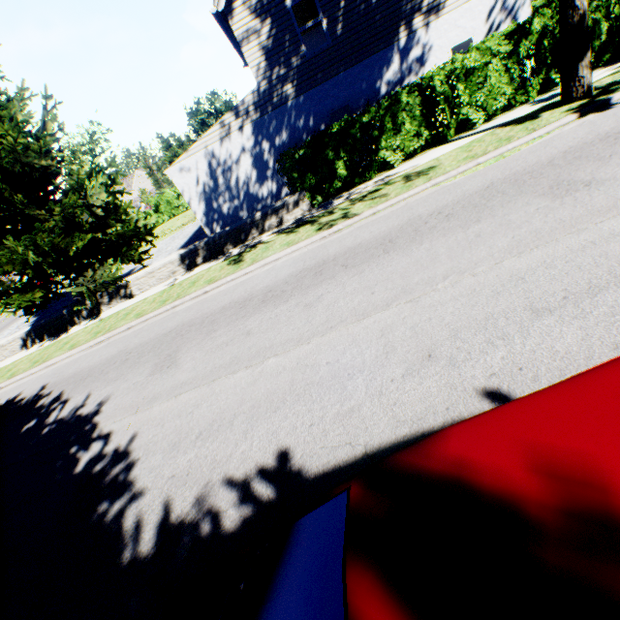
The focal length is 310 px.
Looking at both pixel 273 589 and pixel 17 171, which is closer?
pixel 273 589

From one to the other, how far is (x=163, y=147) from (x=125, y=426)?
5562 cm

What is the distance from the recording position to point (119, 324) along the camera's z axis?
10.0m

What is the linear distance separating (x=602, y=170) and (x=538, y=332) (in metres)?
4.05

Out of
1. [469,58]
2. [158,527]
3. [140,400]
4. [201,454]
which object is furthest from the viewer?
[469,58]

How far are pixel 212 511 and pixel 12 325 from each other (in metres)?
28.8

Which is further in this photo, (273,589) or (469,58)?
(469,58)

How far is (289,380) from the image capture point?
4297 millimetres

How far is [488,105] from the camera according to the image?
9.94 metres

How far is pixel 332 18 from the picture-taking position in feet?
36.6

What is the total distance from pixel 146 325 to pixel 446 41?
48.3ft

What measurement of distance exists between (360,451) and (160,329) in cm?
695

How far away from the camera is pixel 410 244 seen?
19.5 ft

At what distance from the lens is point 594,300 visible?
126 inches

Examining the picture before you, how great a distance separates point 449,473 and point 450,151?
10652 millimetres

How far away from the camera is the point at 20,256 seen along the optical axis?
9836 mm

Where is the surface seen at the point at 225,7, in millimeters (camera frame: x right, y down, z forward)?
(-2959, -10567, 10820)

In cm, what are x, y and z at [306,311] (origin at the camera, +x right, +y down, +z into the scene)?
(-6, 3, 562)

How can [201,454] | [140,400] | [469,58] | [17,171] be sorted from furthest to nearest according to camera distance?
[17,171], [469,58], [140,400], [201,454]

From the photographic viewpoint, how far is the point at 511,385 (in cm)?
287

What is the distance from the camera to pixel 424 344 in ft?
12.3

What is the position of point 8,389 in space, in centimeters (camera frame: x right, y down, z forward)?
(-967, 256, 993)

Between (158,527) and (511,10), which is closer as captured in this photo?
(158,527)
